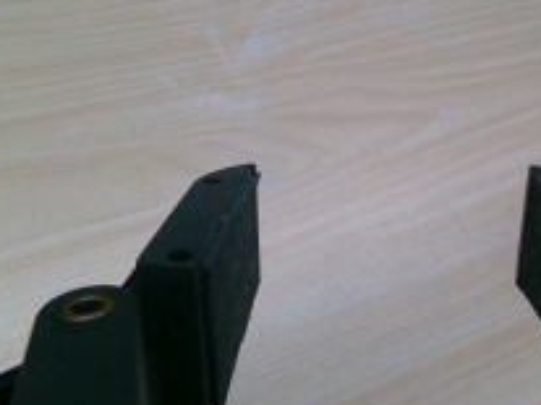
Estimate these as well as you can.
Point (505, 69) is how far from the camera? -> 28.1 centimeters
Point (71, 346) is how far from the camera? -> 7.0 centimeters
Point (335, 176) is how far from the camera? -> 23.3 centimeters
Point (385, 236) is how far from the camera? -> 21.6 centimeters
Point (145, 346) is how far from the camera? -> 7.2 centimeters
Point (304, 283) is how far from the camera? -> 20.3 centimeters
